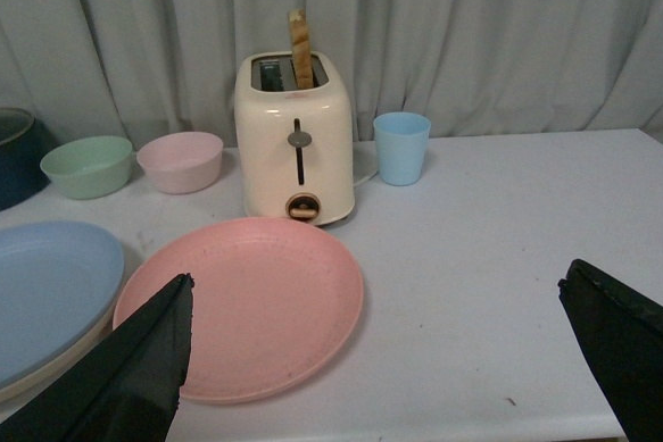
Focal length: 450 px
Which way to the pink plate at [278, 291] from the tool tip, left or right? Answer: left
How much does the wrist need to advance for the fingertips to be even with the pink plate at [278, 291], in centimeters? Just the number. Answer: 26.5
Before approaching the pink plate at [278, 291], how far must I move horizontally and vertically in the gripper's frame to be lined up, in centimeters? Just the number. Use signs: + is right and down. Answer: [-5.4, 26.5]
